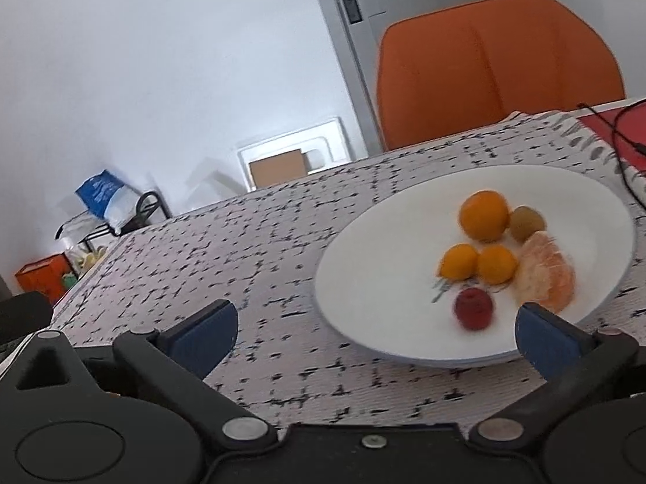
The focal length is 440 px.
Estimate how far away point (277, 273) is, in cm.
36.1
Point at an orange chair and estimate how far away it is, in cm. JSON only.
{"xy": [499, 67], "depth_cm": 78.5}
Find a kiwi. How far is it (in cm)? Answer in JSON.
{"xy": [528, 224], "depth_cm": 28.5}
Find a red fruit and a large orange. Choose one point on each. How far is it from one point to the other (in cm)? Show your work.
Red fruit: pixel (474, 309), depth ≈ 23.4 cm
Large orange: pixel (484, 215), depth ≈ 29.9 cm
Gap across the image ≈ 5.5 cm
Depth gap = 29.9 − 23.4 = 6.5 cm
Distance = √(gap across the image² + depth gap²) = √(5.5² + 6.5²) = 8.5 cm
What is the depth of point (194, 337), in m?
0.102
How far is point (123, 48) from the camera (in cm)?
162.8
